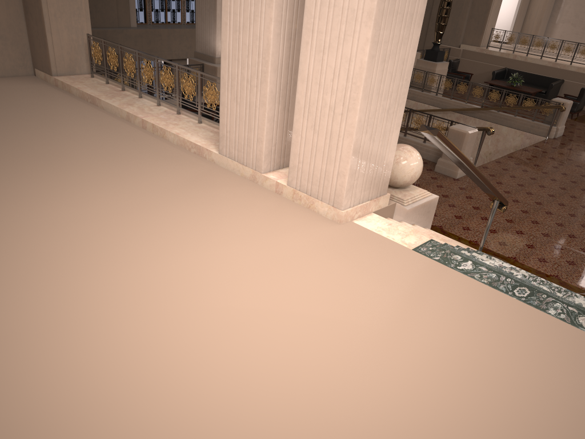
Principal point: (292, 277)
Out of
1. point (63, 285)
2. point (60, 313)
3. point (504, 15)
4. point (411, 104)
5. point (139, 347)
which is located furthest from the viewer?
point (504, 15)

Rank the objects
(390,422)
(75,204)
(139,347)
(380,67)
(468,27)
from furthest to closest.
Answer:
(468,27) > (75,204) > (380,67) > (139,347) > (390,422)

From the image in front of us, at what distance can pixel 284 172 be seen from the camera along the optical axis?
516 centimetres

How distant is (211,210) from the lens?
14.9 feet

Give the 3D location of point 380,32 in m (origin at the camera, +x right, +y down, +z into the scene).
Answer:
(0.66, -1.85, 3.81)

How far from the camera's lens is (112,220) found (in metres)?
4.19

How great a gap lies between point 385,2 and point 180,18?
630 inches

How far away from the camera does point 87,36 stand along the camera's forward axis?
7.55 meters

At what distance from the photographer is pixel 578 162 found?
10413 millimetres

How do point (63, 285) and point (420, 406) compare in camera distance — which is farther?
point (63, 285)

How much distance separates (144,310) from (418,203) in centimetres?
345

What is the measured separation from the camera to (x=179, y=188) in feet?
16.0

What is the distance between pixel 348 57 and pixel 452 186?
16.5 feet

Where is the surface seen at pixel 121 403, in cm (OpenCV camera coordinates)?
(-86, 64, 254)

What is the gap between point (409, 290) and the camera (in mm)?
3719

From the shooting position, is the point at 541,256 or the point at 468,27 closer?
the point at 541,256

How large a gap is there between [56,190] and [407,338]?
133 inches

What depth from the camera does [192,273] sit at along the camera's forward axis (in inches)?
143

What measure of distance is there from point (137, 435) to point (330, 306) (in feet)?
5.09

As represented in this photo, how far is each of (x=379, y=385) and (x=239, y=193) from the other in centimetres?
272

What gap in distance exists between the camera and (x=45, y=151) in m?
5.37

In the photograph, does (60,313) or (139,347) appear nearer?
(139,347)

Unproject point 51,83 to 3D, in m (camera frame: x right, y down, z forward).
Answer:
(-3.71, -2.99, 7.75)
